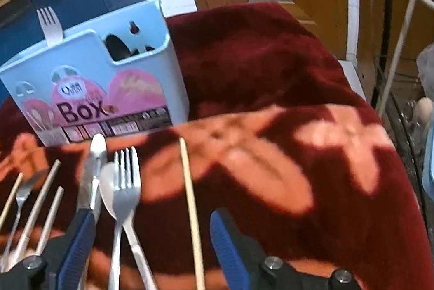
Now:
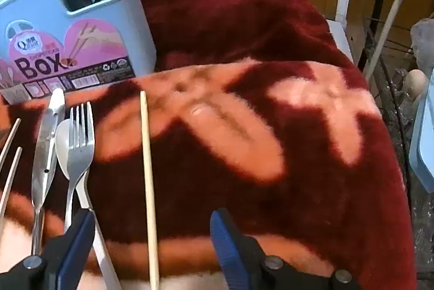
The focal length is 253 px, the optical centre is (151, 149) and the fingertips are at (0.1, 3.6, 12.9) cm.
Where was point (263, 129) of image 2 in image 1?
[292, 169]
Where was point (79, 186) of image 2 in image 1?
[127, 226]
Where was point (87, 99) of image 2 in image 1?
[129, 145]
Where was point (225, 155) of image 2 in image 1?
[261, 193]
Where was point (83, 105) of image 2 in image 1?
[128, 149]
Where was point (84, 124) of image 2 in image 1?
[130, 167]
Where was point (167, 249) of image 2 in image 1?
[213, 279]
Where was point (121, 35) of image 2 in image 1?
[161, 85]
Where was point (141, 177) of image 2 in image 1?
[186, 216]
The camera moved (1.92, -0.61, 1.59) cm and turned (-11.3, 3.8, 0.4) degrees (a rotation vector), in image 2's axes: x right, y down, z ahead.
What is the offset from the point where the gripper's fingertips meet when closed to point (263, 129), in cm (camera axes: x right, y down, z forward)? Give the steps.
In image 1: (292, 169)
Lens distortion: too large to triangulate
Depth by eye: about 15.2 cm
Right of the camera: about 7.2 cm
Down from the camera: about -1.3 cm
From the fingertips = (right, down, depth) - fingertips = (7.2, -1.3, 15.2) - (0.1, 3.6, 12.9) = (7.1, -4.9, 2.3) cm
Between the fingers? no
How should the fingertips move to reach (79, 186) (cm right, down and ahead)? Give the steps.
In image 1: (127, 226)
Lens distortion: small
Corrected for the turn = (127, 226) rotated by (11.3, -3.8, -0.4) degrees = (112, 175)
Disparity in x = 112 - 79 = 33 px
Pixels from centre = 112 - 151 = -39 px
Depth = (focal length * move right - pixels from centre * move ahead) / disparity = (253 * 1.92 - (-39) * 1.59) / 33 = (485.76 - (-62.01)) / 33 = 547.77 / 33 = 16.6 cm
Right of the camera: about -4.9 cm
Down from the camera: about 2.5 cm
From the fingertips = (right, down, depth) - fingertips = (-4.9, 2.5, 16.6) - (0.1, 3.6, 12.9) = (-5.0, -1.1, 3.7) cm
Between the fingers? no
